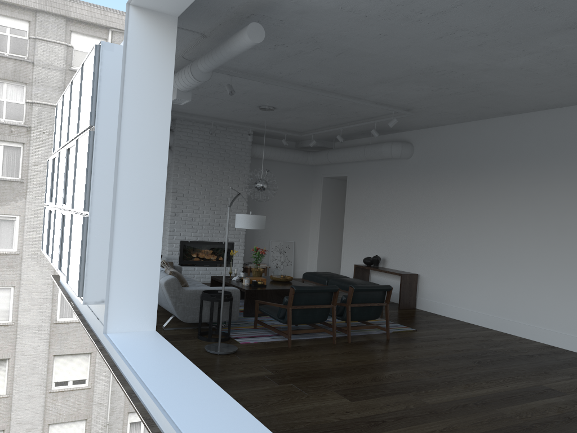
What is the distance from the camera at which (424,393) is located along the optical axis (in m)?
4.45

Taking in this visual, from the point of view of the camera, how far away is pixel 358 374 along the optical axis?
16.0 ft

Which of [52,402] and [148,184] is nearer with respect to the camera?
[148,184]

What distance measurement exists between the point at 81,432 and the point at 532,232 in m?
14.1

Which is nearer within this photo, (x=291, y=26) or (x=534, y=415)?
(x=534, y=415)

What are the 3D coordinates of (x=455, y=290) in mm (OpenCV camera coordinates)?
(2729, 1215, 8191)

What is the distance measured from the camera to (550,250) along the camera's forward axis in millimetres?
6825

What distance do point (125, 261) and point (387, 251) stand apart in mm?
6890

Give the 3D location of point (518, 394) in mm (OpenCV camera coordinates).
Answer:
(2123, 1639, 4608)

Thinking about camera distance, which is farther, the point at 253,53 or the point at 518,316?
the point at 518,316

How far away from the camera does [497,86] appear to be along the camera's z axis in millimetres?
6032

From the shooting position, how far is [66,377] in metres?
14.9

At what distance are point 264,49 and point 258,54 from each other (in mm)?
199

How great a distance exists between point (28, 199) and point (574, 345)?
13704 millimetres

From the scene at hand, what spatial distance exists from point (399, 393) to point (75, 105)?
1270 cm

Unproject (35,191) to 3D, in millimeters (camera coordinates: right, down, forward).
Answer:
(-7228, -717, 14291)

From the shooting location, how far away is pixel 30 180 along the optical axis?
14.2m

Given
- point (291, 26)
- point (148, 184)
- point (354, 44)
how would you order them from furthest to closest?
point (354, 44) → point (291, 26) → point (148, 184)

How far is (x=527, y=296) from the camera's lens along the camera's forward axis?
707 cm

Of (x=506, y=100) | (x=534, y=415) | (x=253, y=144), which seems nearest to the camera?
(x=534, y=415)

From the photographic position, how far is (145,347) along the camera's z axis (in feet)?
10.5

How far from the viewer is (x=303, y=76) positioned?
20.4 feet

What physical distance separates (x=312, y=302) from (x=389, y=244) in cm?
411
